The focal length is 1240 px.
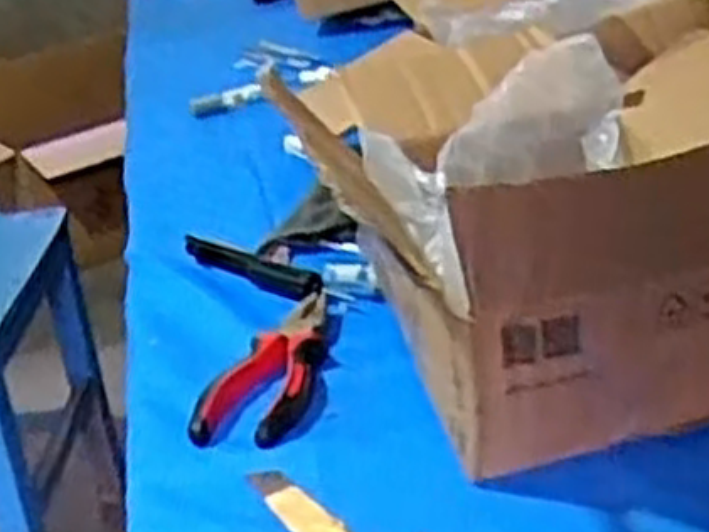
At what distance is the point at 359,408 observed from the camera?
687mm

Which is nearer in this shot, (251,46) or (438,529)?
(438,529)

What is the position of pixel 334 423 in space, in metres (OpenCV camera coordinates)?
(-0.011, 0.086, 0.678)

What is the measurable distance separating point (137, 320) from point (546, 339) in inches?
13.66

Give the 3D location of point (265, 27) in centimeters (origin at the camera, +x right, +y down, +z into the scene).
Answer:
(-10.3, -27.6, 144.4)

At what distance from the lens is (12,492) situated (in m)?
1.394

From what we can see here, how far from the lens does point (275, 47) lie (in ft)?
4.565

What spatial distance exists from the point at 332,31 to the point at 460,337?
901 millimetres

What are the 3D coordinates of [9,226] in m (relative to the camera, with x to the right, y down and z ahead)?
(-0.438, -0.050, 1.600)

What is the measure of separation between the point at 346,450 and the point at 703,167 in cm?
24.3

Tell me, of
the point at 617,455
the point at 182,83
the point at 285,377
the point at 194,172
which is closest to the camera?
the point at 617,455

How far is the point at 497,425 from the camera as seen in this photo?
593mm

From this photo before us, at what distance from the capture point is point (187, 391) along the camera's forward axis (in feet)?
2.371

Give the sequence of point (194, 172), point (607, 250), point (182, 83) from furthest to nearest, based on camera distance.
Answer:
1. point (182, 83)
2. point (194, 172)
3. point (607, 250)

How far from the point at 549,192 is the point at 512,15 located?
0.341 m

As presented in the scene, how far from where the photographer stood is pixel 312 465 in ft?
2.111

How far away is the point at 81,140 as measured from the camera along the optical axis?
2.370 meters

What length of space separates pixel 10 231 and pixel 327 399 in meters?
0.985

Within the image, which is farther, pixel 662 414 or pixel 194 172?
pixel 194 172

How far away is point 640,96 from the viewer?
27.97 inches

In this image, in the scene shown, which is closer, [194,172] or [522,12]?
[522,12]

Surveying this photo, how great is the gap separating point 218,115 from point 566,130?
1.818 feet

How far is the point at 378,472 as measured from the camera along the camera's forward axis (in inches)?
24.83
